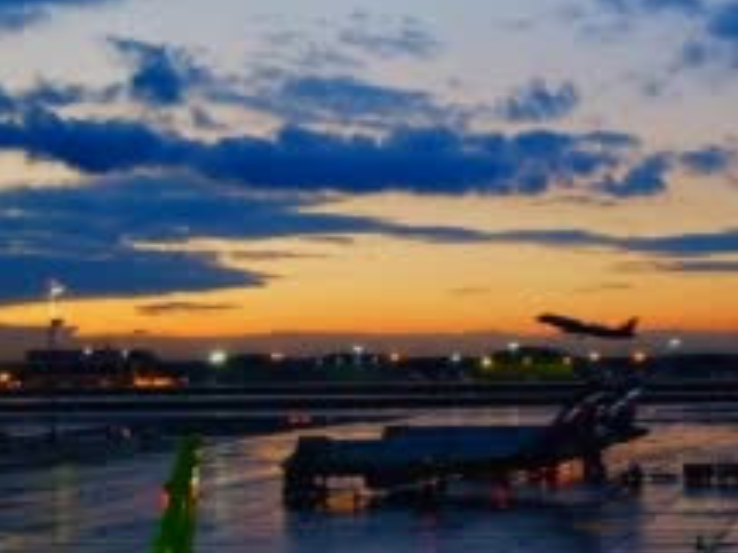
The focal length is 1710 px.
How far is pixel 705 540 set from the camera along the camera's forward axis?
2596 inches

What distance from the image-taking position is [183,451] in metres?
33.2

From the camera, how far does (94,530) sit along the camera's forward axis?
74805mm

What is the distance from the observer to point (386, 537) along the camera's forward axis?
233 feet

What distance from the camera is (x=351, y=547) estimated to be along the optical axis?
67.3m

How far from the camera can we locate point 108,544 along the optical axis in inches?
2721

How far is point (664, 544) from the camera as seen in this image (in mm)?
65309
